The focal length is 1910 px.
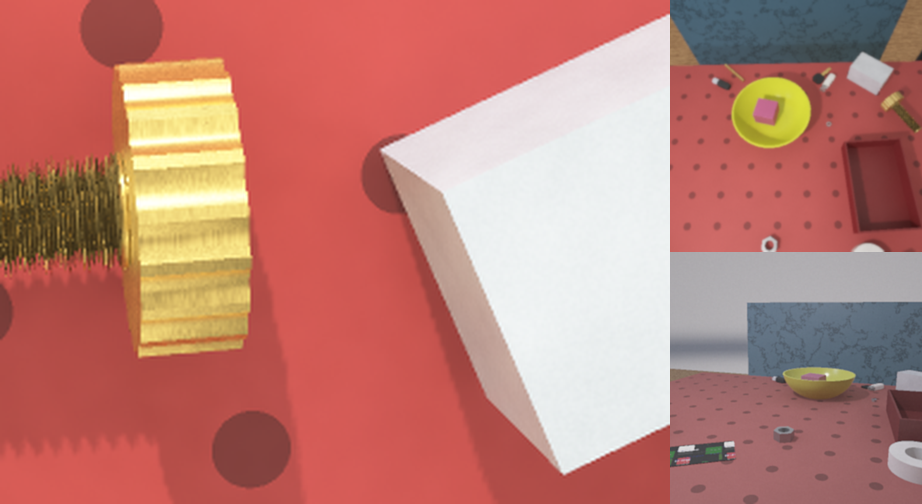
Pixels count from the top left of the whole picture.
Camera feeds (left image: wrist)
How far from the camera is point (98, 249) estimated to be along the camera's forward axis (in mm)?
305

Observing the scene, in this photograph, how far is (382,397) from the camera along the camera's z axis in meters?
0.351

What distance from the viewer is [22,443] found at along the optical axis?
13.36 inches

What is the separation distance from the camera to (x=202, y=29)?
331 mm

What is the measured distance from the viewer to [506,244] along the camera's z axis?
30.1 cm
